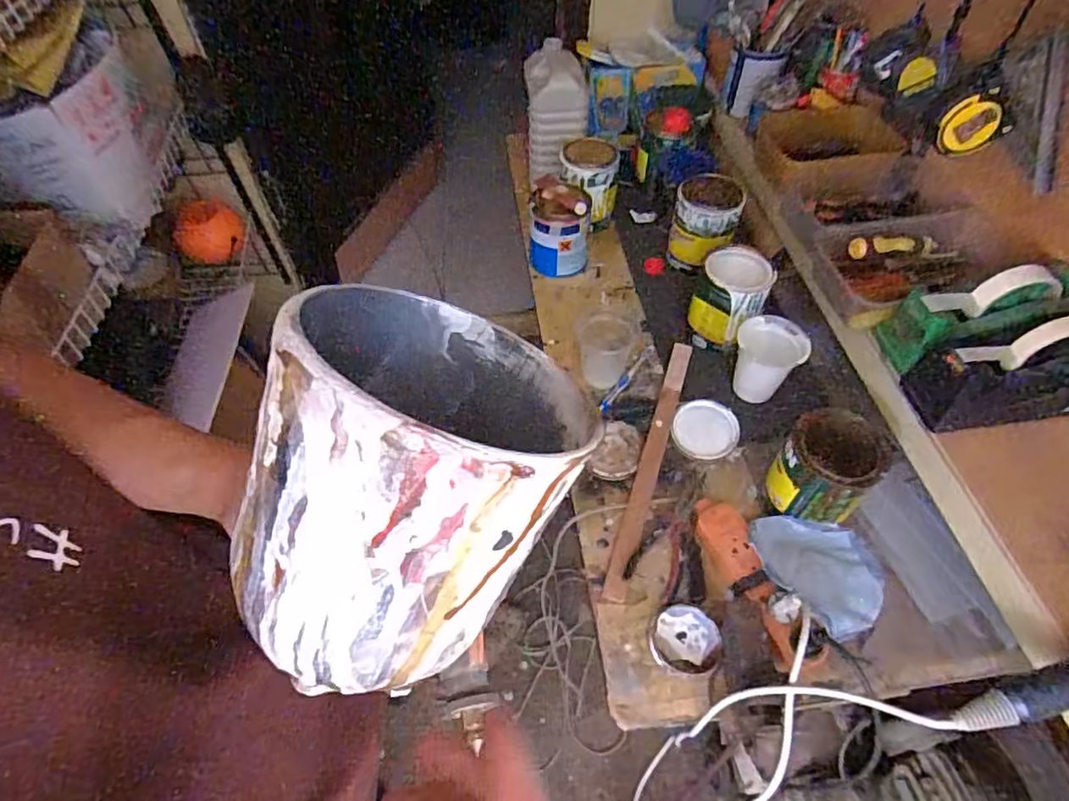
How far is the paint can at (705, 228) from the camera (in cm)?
98.7
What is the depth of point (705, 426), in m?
0.814
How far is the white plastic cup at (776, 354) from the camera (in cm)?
83.0
